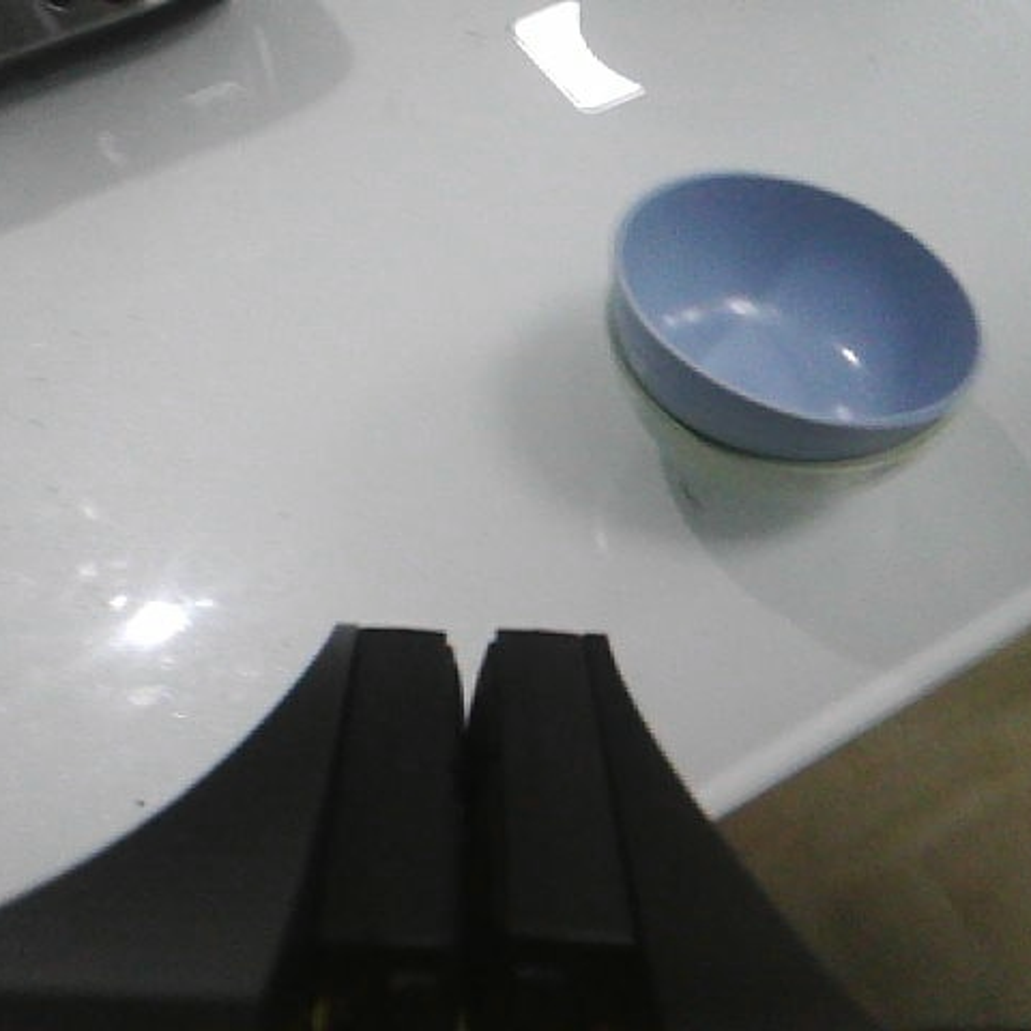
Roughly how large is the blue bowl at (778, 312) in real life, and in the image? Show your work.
Physical span ≈ 13.2 cm
Edges: (613, 293), (978, 349)
Span in the image = √((978 - 613)² + (349 - 293)²) = 369 px
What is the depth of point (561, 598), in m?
0.397
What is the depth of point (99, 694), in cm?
38.4
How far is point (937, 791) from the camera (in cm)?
111.4
